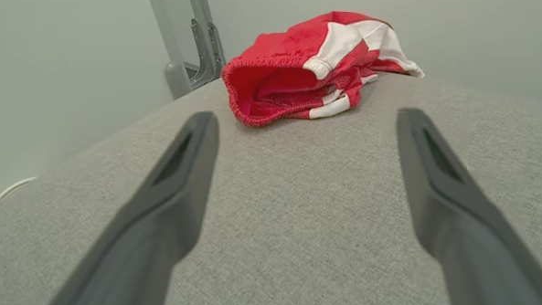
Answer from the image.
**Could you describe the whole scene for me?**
A crumpled red and white piece of fabric lies towards the back of a grey, textured surface, with a pale wall behind it. Two dark grey gripper fingers reach in from either side, and part of a grey upright structure shows at the upper left.

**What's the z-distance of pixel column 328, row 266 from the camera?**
10.6in

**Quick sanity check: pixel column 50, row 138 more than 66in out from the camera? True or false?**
False

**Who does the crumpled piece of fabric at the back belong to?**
I can't tell who owns it from the photo.

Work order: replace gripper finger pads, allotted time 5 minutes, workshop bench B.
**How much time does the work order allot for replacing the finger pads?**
5 minutes

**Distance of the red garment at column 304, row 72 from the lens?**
15.4in

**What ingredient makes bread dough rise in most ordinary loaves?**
Yeast

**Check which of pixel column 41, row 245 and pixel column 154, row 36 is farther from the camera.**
Pixel column 154, row 36

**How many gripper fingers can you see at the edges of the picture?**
Two gripper fingers.

